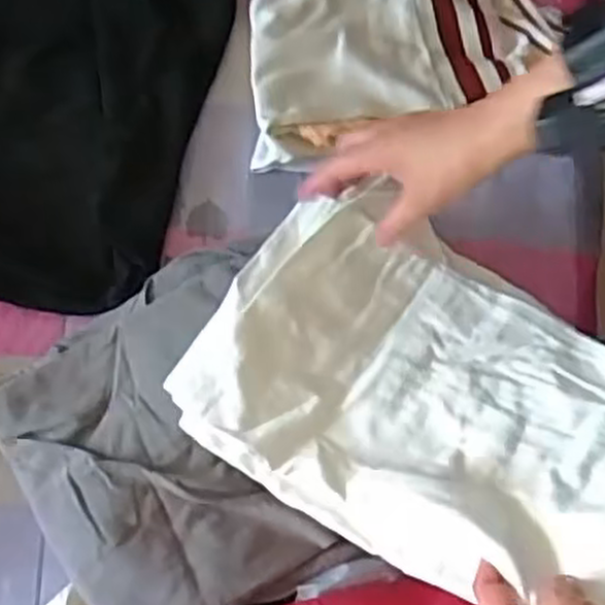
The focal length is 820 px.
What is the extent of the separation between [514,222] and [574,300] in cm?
9.6

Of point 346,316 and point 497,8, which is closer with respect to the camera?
point 346,316

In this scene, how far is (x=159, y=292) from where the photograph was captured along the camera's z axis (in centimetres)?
67.7

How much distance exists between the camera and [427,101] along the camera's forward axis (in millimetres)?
760

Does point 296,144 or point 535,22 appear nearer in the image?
point 296,144

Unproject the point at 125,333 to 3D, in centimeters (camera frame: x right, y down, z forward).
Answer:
(-14.6, 2.6, 66.3)

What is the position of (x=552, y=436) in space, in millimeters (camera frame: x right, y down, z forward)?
(180, 97, 604)

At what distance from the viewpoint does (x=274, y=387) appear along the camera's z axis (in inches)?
24.33

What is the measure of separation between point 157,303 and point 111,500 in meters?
0.16

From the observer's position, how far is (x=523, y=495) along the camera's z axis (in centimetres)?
57.5

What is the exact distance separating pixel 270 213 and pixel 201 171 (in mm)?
75

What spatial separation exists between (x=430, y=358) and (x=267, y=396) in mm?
135

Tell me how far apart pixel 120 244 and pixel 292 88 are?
21.0cm

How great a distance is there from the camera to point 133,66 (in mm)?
739

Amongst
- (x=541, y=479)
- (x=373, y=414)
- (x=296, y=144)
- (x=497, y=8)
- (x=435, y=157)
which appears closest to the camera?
(x=435, y=157)

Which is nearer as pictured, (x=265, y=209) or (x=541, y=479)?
(x=541, y=479)

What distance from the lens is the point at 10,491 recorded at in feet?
2.25

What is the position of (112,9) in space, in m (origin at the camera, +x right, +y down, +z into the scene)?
(-0.173, -0.266, 0.735)

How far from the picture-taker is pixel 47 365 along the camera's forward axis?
67.3 cm

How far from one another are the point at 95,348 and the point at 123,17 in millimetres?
307

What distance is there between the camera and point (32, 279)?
70.2 cm

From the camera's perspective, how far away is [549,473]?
579mm

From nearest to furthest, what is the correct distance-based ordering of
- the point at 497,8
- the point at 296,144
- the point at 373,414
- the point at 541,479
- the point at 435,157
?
1. the point at 435,157
2. the point at 541,479
3. the point at 373,414
4. the point at 296,144
5. the point at 497,8
